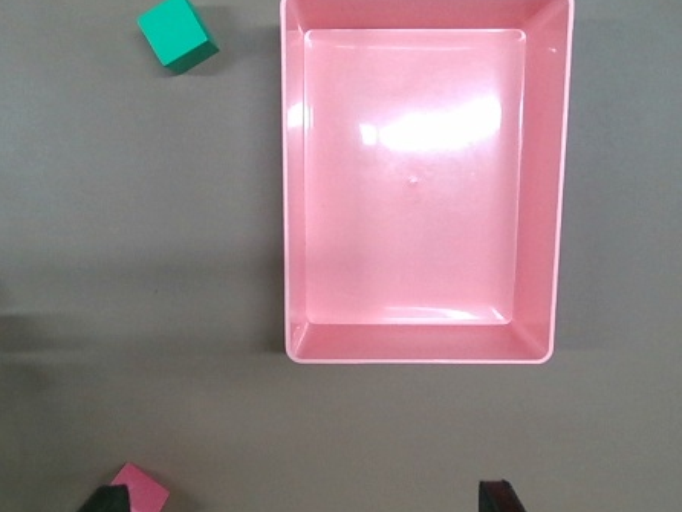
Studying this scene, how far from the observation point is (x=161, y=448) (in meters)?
0.66

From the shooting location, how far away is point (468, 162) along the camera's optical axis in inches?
23.72

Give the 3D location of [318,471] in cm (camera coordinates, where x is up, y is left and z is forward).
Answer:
(-24.3, 2.5, 65.8)

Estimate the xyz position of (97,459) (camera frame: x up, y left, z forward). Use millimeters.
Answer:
(-232, 277, 664)

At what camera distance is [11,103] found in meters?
0.61

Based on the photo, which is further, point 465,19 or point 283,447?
point 283,447

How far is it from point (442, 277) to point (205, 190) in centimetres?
26.3

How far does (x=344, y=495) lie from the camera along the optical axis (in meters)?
0.66

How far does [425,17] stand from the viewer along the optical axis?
0.56 m

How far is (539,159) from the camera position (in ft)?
1.82

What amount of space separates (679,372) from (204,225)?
533 mm

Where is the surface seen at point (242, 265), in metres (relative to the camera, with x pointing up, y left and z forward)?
(-0.010, 0.104, 0.626)

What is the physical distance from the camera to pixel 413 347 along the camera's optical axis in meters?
0.57

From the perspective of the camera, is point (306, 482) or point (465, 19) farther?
point (306, 482)

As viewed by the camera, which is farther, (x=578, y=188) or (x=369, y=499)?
(x=369, y=499)

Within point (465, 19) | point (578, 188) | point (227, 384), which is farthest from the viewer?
point (227, 384)

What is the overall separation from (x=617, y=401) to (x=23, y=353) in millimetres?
653

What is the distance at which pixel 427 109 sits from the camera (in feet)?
1.96

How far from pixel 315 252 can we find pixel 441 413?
0.22m

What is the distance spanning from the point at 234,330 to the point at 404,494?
26.6cm

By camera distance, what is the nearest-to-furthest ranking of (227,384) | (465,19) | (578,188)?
(465,19), (578,188), (227,384)

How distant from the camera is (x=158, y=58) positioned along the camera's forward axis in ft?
1.96

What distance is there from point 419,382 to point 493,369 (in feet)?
0.26
